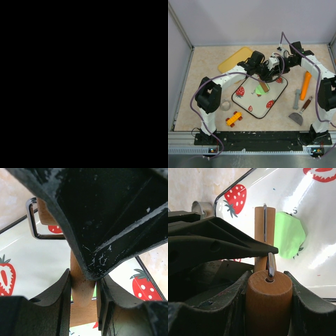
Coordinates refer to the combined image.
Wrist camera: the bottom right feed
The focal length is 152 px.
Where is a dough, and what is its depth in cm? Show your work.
Pixel: (290, 234)
Edges: (288, 259), (291, 215)
Size in the image = √((291 - 288)² + (259 - 215)²) = 44 px
Physical size ≈ 8.2 cm
Distance from the camera = focal length · physical size / size in the image = 152 · 8.2 / 44 = 28.3 cm
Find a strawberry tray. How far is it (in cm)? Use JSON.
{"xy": [334, 203], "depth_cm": 22.4}
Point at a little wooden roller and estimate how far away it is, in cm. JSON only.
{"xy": [264, 224], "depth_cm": 20.7}
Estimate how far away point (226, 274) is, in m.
0.15
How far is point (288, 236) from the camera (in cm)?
28.1
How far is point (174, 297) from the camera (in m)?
0.11
